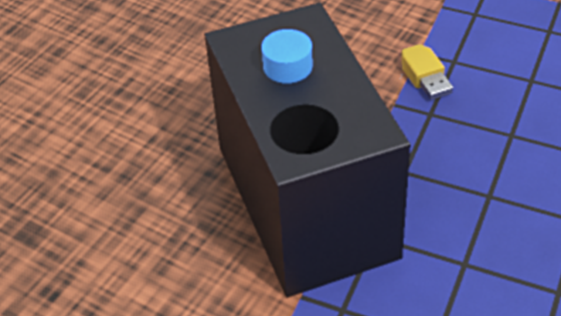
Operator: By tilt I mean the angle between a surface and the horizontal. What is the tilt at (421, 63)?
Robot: 1 degree
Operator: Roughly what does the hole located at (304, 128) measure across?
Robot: 26 millimeters
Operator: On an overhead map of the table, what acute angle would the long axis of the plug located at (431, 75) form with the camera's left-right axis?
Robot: 69 degrees
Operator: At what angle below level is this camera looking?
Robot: 48 degrees
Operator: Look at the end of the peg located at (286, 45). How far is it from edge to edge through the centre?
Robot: 20 millimeters
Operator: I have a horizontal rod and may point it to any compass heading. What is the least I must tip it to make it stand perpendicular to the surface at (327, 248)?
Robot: 0 degrees
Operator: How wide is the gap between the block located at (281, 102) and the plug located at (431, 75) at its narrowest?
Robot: 49 millimeters
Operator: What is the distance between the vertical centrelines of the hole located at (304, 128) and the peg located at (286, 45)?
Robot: 36 millimeters
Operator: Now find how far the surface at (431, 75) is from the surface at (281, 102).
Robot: 126 millimeters
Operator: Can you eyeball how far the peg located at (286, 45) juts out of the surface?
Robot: 11 millimeters
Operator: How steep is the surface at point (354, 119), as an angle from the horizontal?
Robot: 0 degrees
